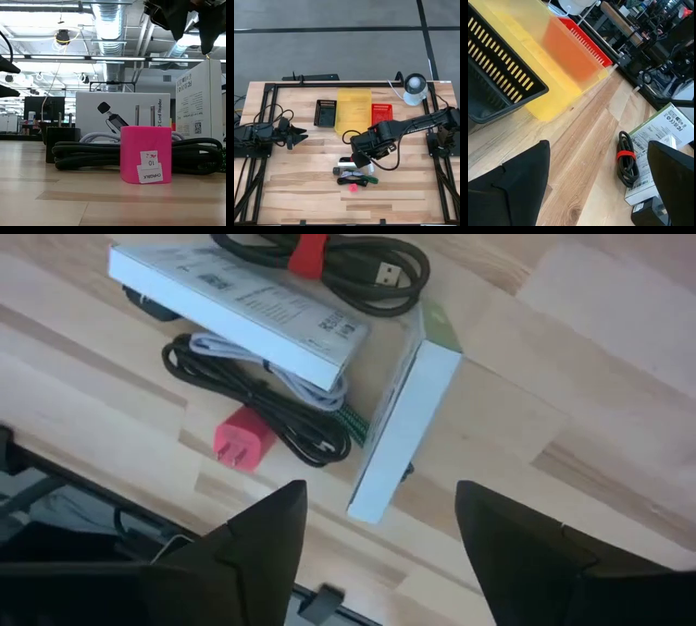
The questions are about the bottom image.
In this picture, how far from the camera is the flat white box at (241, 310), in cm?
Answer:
16.2
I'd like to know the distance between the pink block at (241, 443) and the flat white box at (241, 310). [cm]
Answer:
11.2
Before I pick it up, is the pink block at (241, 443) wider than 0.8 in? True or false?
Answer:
True.
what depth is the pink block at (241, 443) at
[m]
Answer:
0.249
